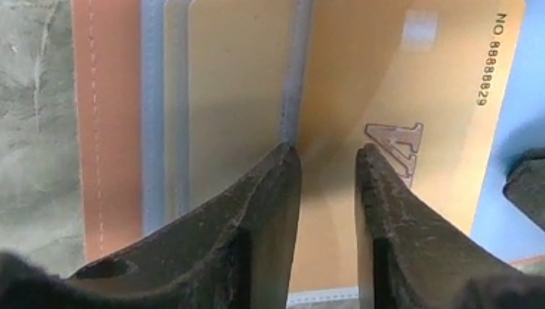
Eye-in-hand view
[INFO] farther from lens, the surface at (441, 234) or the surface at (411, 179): The surface at (411, 179).
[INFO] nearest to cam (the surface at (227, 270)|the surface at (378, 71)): The surface at (227, 270).
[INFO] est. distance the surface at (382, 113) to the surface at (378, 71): 1.2 centimeters.
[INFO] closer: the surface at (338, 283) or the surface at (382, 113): The surface at (382, 113).
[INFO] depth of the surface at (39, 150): 14.4 centimeters.
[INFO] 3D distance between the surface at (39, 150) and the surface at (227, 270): 7.7 centimeters.
